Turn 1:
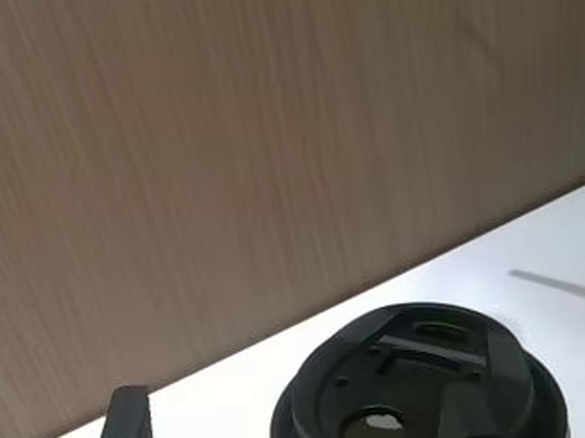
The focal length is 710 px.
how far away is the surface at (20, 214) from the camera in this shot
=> 13.7 inches.
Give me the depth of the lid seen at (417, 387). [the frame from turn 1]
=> 8.3 inches.
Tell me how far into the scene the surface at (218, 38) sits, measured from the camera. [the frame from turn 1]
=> 14.5 inches.
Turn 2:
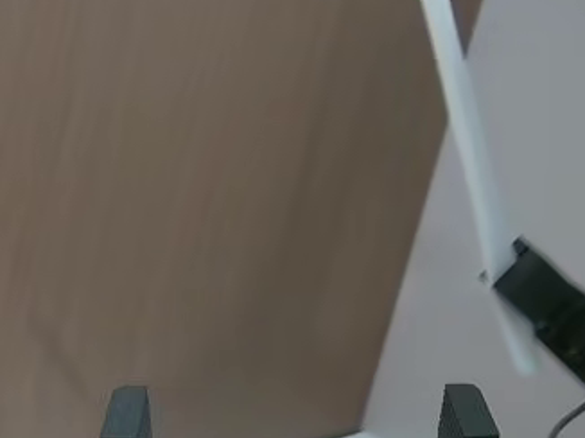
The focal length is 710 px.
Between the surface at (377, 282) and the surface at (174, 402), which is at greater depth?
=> The surface at (377, 282).
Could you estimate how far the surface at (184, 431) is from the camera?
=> 25.5 inches.
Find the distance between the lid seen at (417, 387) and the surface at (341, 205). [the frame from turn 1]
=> 9.2 inches.
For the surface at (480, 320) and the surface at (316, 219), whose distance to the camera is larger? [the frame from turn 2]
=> The surface at (480, 320).
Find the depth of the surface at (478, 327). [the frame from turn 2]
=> 34.0 inches.
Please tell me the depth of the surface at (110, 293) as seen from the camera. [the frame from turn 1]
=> 15.1 inches.
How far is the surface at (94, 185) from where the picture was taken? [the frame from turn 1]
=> 14.2 inches.
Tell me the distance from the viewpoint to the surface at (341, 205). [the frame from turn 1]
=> 17.2 inches.
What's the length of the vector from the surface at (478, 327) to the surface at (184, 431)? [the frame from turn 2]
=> 15.7 inches.
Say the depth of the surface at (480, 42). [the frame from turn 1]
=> 17.6 inches.
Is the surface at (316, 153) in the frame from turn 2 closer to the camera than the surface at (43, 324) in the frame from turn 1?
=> No.
